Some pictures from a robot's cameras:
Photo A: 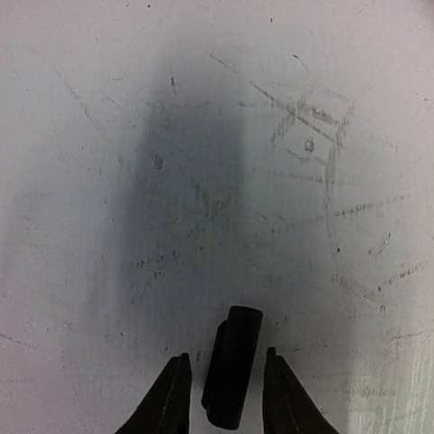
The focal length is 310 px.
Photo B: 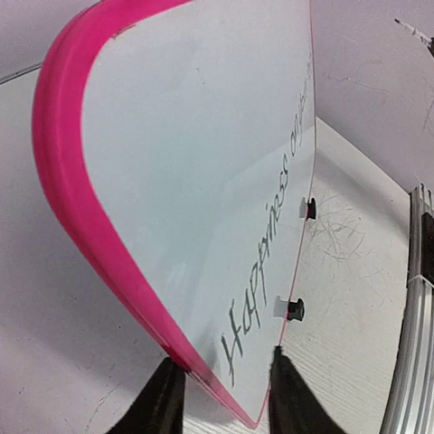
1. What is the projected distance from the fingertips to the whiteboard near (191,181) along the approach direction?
approximately 2.5 centimeters
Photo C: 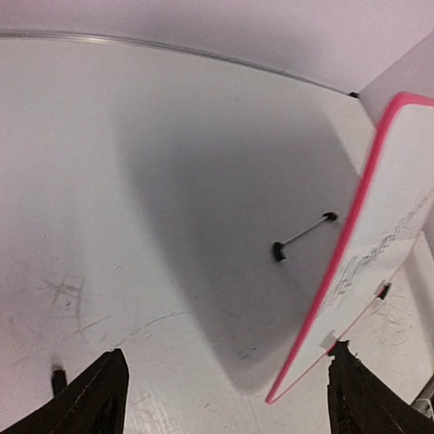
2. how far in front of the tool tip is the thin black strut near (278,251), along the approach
approximately 27.1 centimeters
